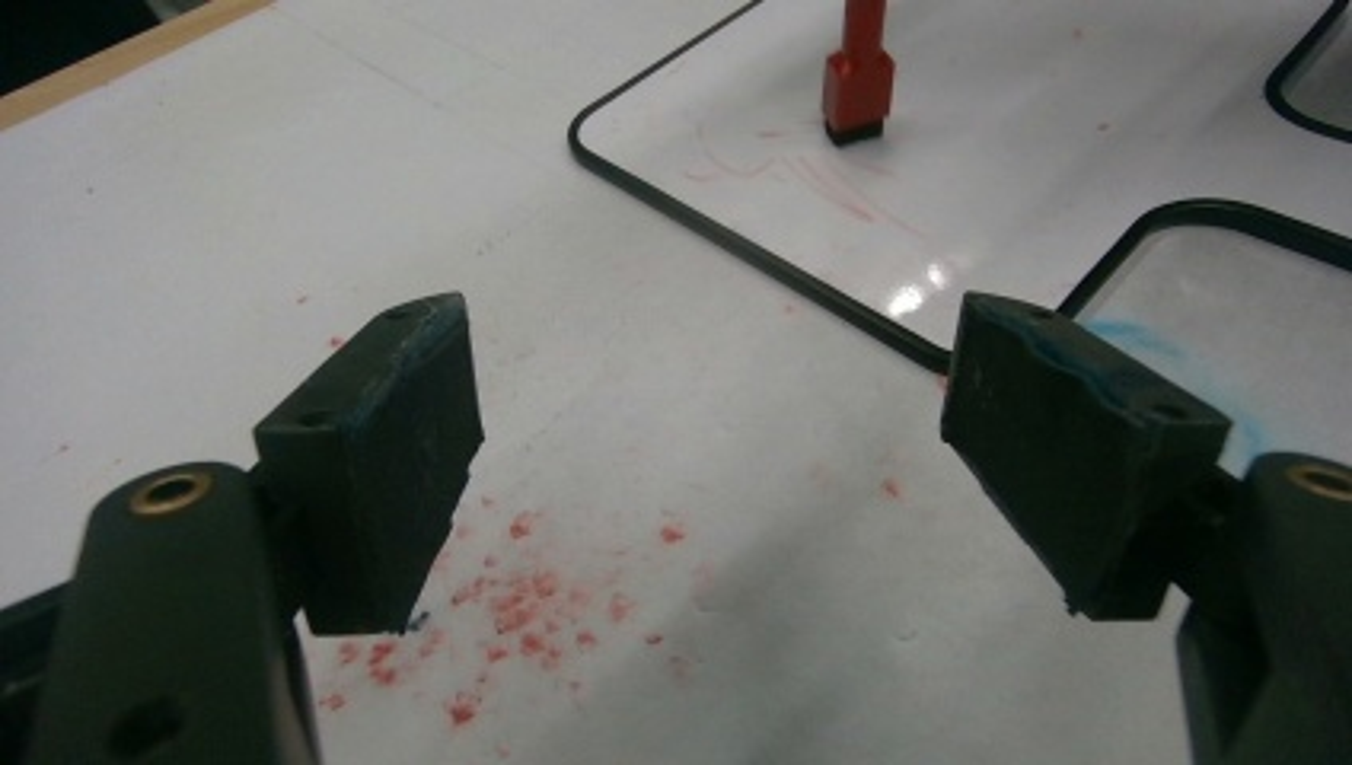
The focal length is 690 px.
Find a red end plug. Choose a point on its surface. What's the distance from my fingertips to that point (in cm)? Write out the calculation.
Where the fingertips would meet: pixel (706, 353), depth ≈ 10.8 cm
Red end plug: pixel (856, 90), depth ≈ 19.1 cm
Ahead = object depth − fingertip depth = 19.1 − 10.8 = 8.3 cm
Right of the fingertips ≈ 4.5 cm
Down from the fingertips ≈ -7.6 cm
Distance = √(ahead² + right² + down²) = √(8.3² + 4.5² + (-7.6)²) = 12.1 cm
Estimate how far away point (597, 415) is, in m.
0.16
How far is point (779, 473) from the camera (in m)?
0.15
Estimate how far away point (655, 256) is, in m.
0.19
